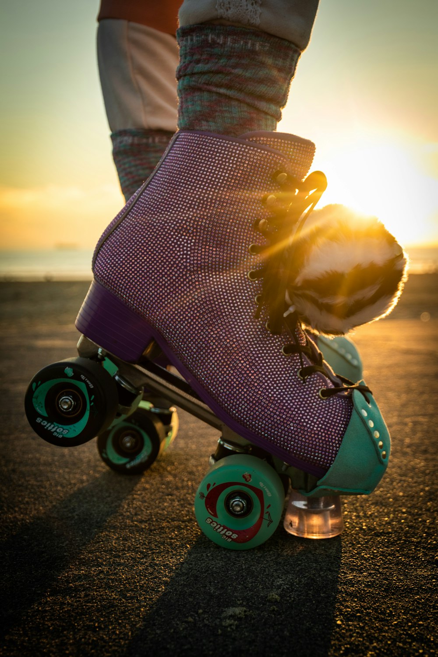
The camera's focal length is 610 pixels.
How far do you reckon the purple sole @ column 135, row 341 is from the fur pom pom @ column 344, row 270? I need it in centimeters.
approximately 16.1 cm
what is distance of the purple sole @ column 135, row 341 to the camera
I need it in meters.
approximately 0.451 m
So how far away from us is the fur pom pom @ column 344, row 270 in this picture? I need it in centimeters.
approximately 40.3 cm
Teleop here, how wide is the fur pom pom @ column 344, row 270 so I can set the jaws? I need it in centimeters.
approximately 8.3 cm
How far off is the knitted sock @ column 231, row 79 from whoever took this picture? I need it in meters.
approximately 0.420 m
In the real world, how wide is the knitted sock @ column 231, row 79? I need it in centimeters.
approximately 8.2 cm
